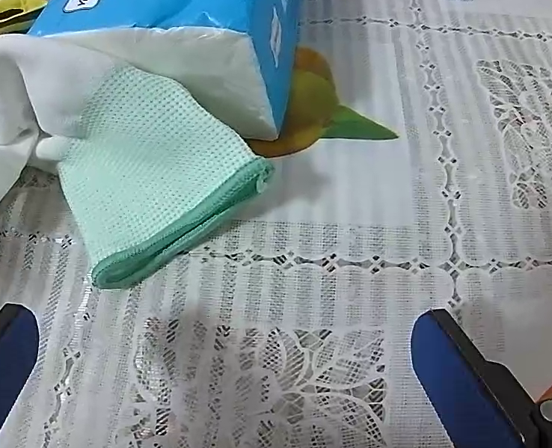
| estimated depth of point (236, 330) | 13.9 centimetres |
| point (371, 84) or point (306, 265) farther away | point (371, 84) |
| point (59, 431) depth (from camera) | 12.6 centimetres |
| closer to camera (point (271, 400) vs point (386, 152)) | point (271, 400) |
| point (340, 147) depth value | 16.8 centimetres |
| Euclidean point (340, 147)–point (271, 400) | 9.2 centimetres |
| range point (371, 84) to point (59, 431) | 17.4 centimetres |
